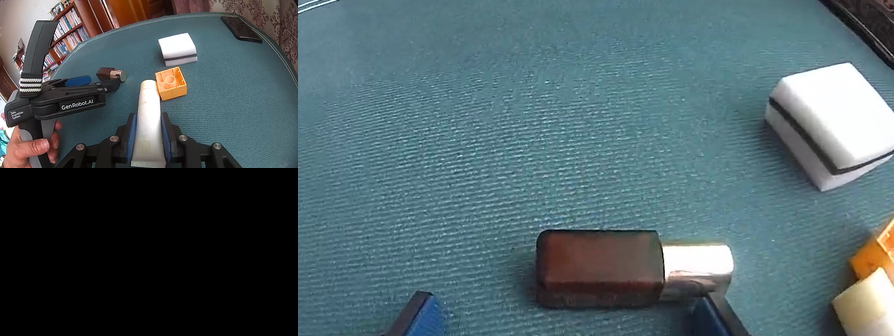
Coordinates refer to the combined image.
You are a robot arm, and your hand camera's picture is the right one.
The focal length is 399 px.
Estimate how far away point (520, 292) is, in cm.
12.4
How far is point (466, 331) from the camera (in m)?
0.116
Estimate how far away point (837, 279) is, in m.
0.125
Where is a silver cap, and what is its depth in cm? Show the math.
Position in the image: (696, 268)
Edge pixels: (696, 296), (698, 243)
Apparent span = √((698 − 696)² + (296 − 243)²) = 53 px
True span ≈ 1.6 cm
Depth = focal length × true span ÷ apparent span = 399 × 1.6 ÷ 53 = 12.0 cm
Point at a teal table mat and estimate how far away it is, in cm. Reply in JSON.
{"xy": [445, 139], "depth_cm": 16.4}
